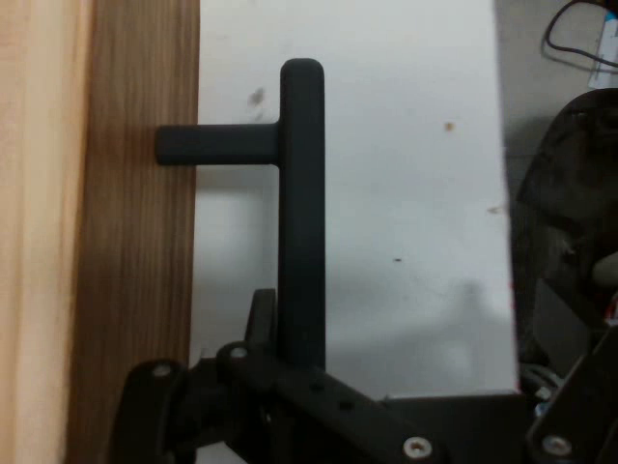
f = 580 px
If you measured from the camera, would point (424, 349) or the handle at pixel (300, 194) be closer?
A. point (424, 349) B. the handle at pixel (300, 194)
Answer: B
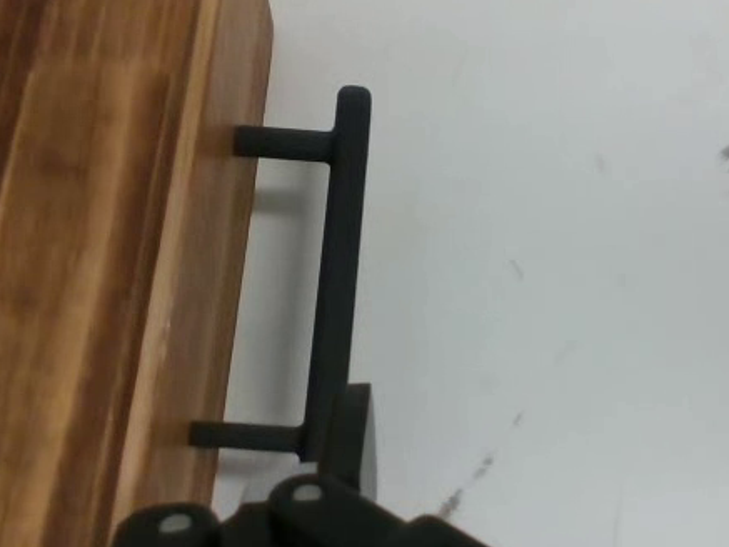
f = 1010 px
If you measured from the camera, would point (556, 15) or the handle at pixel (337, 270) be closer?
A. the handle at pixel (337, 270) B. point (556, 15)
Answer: A
